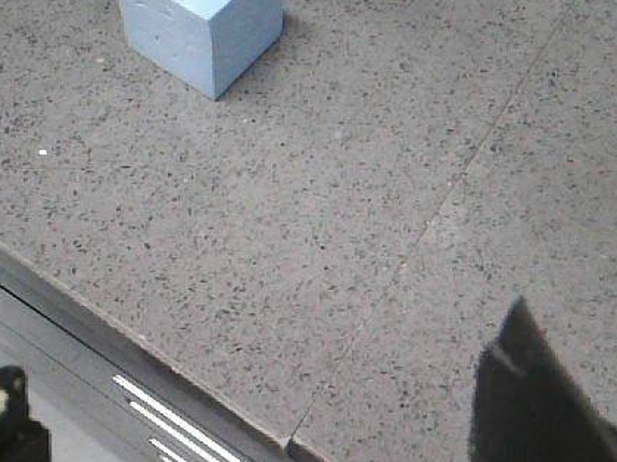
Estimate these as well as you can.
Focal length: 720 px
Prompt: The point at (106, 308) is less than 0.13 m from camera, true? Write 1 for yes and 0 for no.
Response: 0

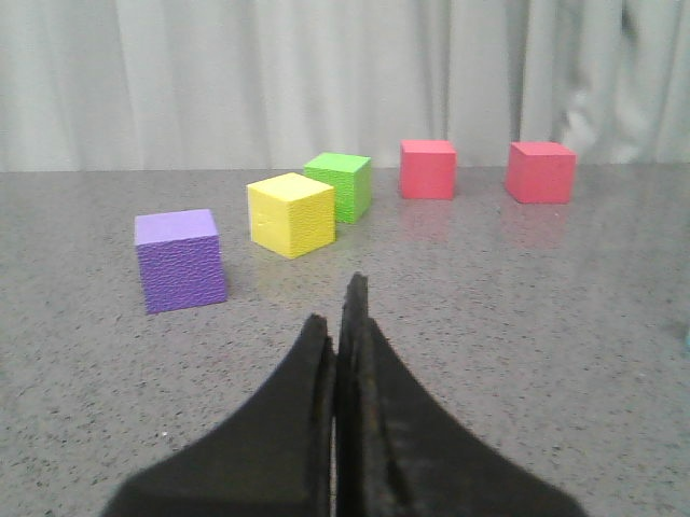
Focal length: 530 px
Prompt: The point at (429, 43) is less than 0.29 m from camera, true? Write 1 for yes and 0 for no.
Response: 0

